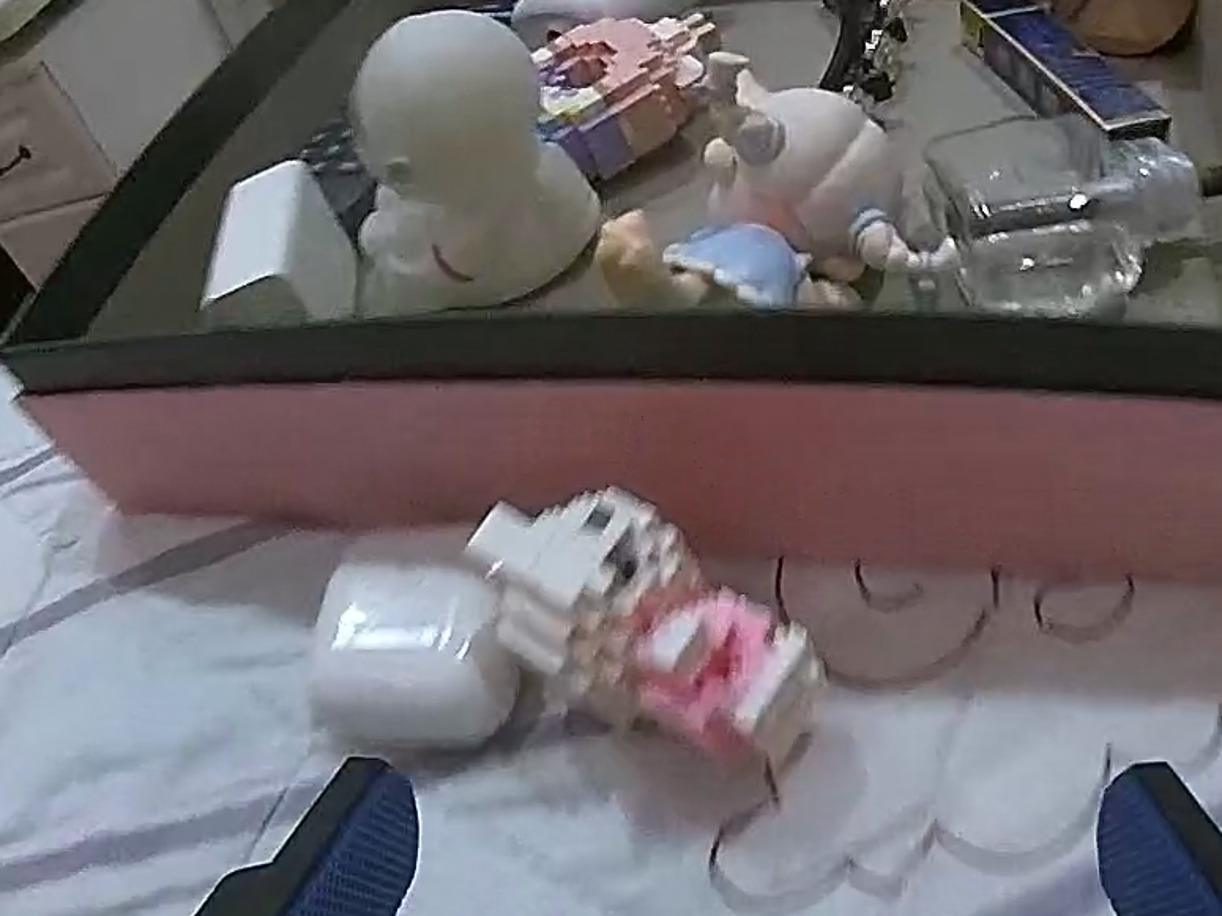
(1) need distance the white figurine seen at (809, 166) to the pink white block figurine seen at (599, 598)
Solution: roughly 9.7 centimetres
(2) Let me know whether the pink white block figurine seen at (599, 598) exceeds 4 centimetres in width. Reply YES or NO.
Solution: NO
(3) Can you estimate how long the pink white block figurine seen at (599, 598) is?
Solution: roughly 5.8 centimetres
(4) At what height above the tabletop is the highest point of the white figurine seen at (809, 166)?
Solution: roughly 4.5 centimetres
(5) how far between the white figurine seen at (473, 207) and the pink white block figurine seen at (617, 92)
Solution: roughly 5.4 centimetres
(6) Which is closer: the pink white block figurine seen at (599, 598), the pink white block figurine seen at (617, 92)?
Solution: the pink white block figurine seen at (599, 598)
